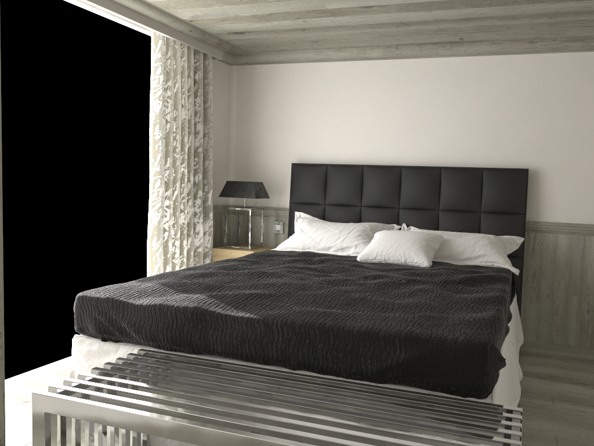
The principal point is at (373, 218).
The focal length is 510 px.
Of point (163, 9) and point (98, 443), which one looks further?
point (163, 9)

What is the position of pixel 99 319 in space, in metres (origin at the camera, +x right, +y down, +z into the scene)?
(-1.44, 0.53, 2.67)

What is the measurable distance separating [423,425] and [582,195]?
3.44 meters

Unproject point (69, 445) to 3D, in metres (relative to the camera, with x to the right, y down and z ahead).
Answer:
(-1.27, 0.95, 2.12)

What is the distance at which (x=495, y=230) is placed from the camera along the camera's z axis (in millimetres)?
4723

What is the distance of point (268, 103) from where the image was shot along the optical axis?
5530 mm

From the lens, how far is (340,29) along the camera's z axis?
4.51m

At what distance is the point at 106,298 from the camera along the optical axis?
8.76ft

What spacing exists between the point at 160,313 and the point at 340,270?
1419mm

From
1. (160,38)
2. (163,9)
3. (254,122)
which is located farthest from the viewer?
(254,122)

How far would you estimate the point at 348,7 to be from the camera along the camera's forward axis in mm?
3936

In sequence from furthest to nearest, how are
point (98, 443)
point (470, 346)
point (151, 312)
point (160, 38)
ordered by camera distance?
1. point (160, 38)
2. point (151, 312)
3. point (98, 443)
4. point (470, 346)

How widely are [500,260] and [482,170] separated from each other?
1.02 meters

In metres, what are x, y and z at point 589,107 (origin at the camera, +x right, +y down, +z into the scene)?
(1.96, -1.01, 4.59)

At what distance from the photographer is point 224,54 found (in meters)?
5.37

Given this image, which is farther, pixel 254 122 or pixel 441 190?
pixel 254 122

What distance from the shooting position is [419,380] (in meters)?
2.17

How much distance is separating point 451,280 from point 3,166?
3081mm

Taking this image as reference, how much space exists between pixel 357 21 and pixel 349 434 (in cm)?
349

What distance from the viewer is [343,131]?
5.29 metres

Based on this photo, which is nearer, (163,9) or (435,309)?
(435,309)

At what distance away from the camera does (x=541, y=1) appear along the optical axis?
12.0 ft

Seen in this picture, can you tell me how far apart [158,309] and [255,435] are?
1122 millimetres
